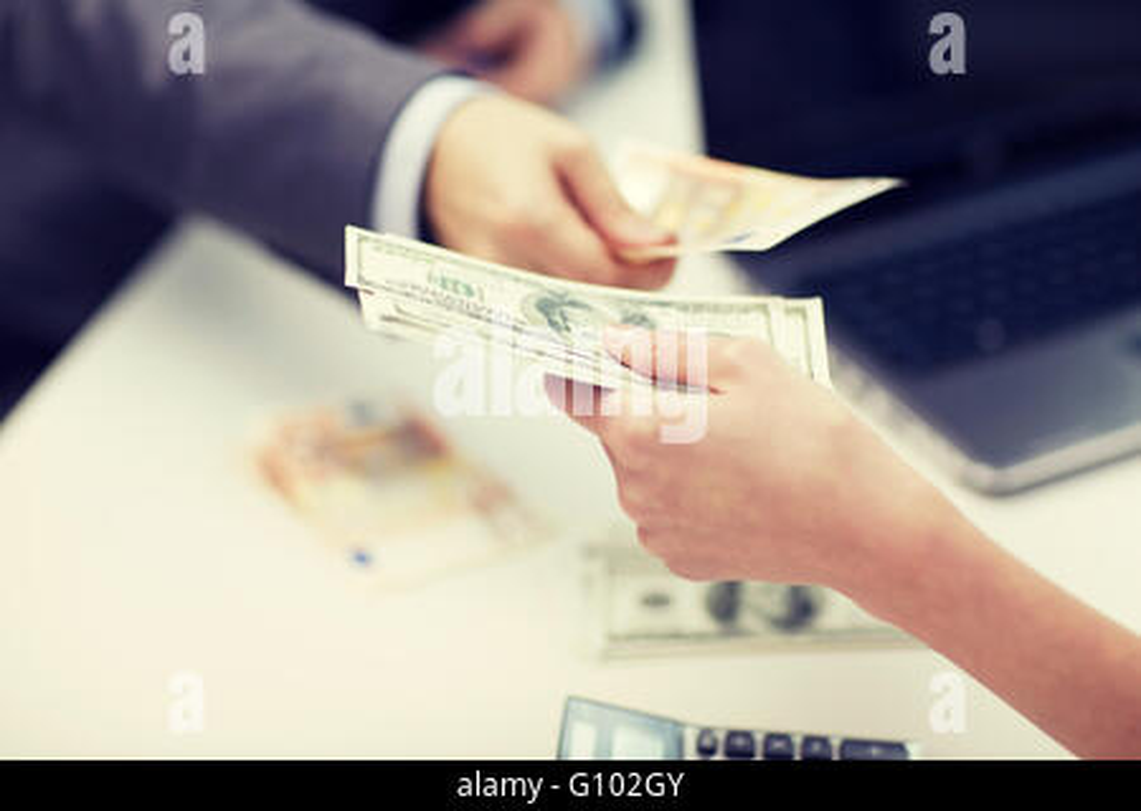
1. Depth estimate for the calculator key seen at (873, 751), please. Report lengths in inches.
Roughly 22.6 in.
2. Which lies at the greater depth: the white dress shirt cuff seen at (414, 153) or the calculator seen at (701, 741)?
The white dress shirt cuff lies farther out.
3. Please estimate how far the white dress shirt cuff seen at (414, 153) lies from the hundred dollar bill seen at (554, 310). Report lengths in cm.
Around 14.9 cm, point to point.
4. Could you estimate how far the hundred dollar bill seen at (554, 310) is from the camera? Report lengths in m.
Close to 0.571 m.
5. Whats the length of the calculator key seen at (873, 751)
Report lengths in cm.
Approximately 2.1 cm.
